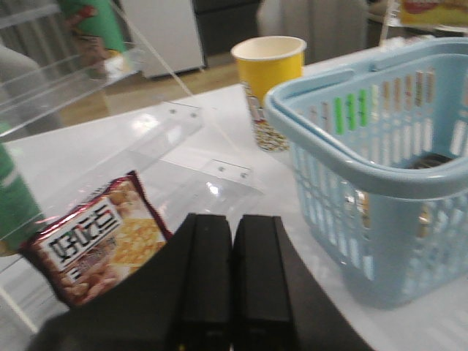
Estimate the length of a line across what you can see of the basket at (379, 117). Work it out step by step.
Actual size ≈ 27.4 cm
Edges: (361, 60), (438, 286)
Apparent size = √((438 - 361)² + (286 - 60)²) = 239 px
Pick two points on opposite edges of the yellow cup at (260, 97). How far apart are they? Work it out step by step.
Actual size ≈ 17.7 cm
Edges: (255, 136), (270, 37)
Apparent size = √((270 - 255)² + (136 - 37)²) = 100 px
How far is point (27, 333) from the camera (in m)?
0.403
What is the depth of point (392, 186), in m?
0.255
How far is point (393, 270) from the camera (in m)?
0.337
